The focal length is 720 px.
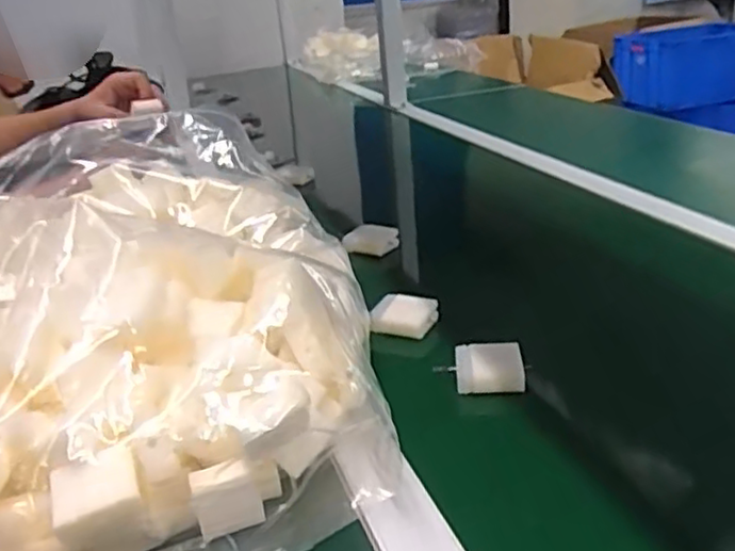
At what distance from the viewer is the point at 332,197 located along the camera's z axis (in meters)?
2.046

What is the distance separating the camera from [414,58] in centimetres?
175.4

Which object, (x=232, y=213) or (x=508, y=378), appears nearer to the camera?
(x=508, y=378)

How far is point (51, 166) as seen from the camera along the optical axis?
0.687 meters

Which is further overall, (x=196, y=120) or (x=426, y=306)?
(x=196, y=120)

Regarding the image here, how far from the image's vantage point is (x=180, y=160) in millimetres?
778

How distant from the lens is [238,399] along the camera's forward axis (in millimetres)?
375

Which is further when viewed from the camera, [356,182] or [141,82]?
[356,182]

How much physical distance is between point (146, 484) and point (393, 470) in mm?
136

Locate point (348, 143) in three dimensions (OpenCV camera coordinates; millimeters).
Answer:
(-49, -346, 1875)

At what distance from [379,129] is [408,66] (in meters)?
0.182

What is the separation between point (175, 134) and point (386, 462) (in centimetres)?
49.3

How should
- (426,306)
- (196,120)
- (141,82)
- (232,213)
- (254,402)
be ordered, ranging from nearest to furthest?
(254,402), (426,306), (232,213), (196,120), (141,82)

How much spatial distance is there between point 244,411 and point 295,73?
1.628 meters

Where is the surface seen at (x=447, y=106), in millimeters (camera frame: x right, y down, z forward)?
(179, -378, 1594)

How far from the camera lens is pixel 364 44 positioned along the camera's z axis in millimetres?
1971

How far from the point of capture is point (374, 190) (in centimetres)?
197.4

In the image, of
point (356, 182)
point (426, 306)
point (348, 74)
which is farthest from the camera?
point (356, 182)

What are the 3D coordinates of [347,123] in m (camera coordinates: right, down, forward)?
(-0.050, -0.387, 1.815)

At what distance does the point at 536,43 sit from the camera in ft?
6.953

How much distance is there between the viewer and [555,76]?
1.980 m

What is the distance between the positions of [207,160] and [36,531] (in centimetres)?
48.7

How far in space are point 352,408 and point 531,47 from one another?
1920 mm
